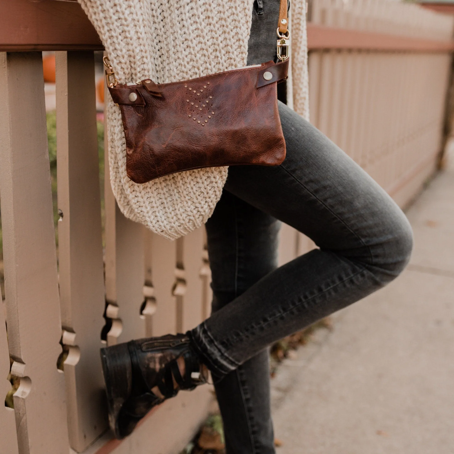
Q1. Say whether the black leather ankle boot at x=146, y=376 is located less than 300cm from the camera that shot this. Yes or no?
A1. yes

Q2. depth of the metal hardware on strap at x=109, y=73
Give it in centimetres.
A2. 115.6cm

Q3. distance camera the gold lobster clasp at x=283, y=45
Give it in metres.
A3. 1.226m

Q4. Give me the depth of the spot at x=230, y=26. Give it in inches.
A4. 46.0in

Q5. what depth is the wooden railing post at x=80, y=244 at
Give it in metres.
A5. 1.368m

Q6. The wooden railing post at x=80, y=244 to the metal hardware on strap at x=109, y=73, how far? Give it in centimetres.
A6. 33.4cm

